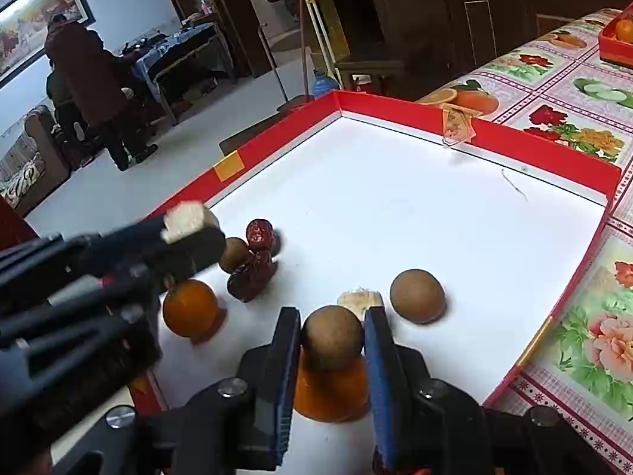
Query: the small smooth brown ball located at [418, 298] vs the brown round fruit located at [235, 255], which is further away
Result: the brown round fruit
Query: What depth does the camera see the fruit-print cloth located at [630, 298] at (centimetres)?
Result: about 13.8cm
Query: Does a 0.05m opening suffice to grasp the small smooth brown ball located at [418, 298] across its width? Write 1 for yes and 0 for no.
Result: 1
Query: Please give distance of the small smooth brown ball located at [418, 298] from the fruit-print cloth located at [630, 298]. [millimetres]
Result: about 117mm
